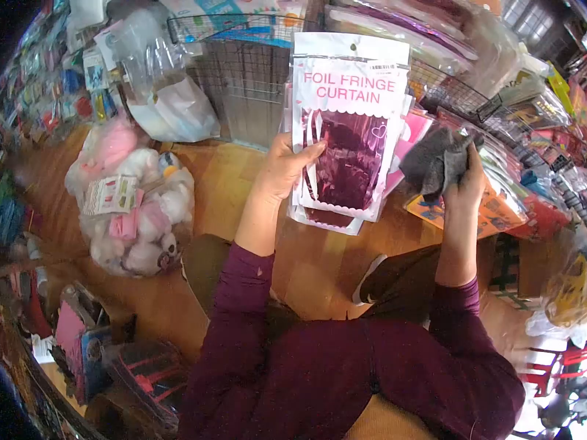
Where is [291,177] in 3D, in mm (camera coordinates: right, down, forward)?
(-4, -56, 295)

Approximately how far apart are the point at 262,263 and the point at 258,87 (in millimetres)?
573

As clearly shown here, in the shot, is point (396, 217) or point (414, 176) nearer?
point (414, 176)

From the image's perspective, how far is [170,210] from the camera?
693 mm

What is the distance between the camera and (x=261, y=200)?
313 millimetres

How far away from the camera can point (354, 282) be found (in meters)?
0.79

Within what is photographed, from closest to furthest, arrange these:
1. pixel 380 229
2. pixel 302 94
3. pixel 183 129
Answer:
pixel 302 94 → pixel 183 129 → pixel 380 229

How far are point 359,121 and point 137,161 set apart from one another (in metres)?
0.82

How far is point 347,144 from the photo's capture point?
27.2 cm

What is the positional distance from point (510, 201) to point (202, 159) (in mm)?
1167

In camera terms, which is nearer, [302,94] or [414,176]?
[302,94]

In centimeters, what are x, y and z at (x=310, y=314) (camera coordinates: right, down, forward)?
(5.5, 33.1, 74.3)

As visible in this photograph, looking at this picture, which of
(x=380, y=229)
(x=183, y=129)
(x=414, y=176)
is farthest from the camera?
(x=380, y=229)

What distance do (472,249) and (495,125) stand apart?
0.908ft

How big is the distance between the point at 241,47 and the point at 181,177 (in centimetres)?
51.0

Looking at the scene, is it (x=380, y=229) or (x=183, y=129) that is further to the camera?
(x=380, y=229)

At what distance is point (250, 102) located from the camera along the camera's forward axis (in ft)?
2.30

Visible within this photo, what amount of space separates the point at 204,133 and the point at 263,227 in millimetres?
617

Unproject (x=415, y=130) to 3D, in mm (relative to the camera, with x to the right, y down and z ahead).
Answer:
(256, -194, 401)

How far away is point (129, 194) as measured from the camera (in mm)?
572

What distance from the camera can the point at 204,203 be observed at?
930 millimetres

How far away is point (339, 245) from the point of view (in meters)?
0.85

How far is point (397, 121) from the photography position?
240mm
